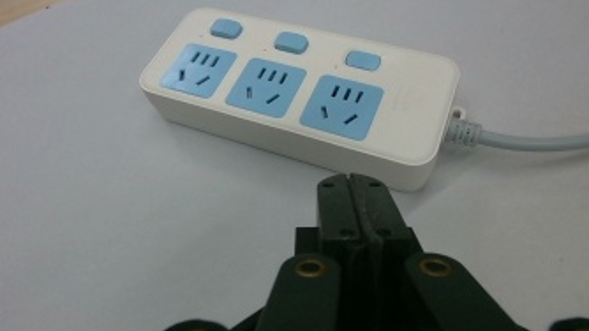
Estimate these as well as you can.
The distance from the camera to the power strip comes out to 196 millimeters.
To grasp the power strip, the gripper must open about 74 millimeters.
